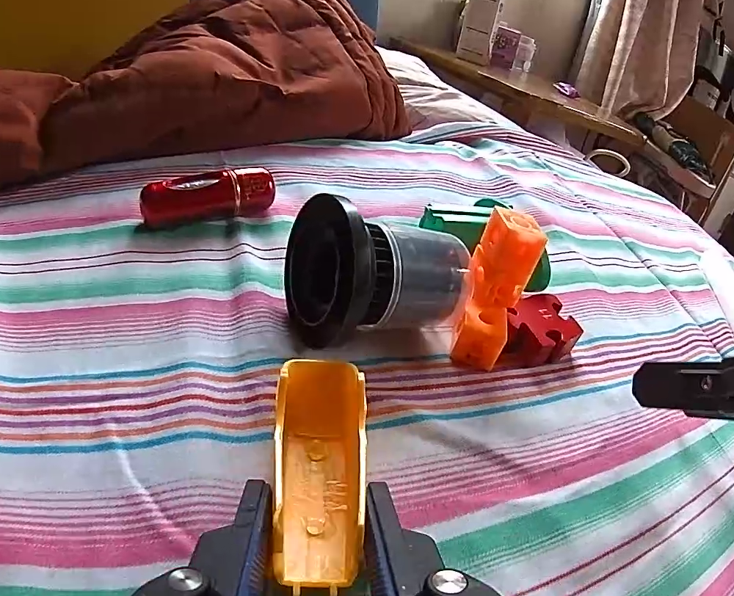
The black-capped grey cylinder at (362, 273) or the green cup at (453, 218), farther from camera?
The green cup

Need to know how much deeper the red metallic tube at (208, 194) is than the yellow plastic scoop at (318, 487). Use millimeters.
About 98 millimeters

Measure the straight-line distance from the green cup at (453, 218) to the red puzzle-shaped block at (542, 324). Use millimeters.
About 67 millimeters

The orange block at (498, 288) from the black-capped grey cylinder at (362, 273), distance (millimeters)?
About 70 millimeters

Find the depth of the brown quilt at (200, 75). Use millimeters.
About 272 millimeters

